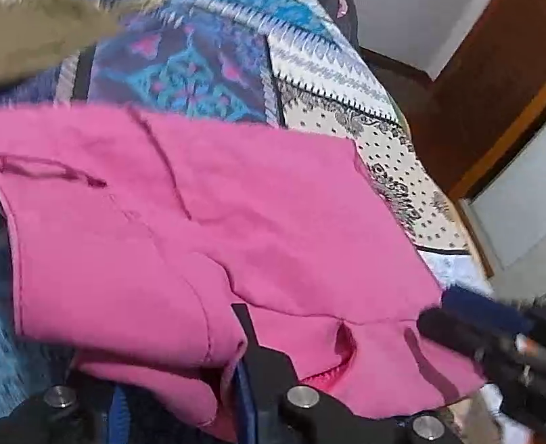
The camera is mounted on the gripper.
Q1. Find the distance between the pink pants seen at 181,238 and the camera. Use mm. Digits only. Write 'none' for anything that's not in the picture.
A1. 190

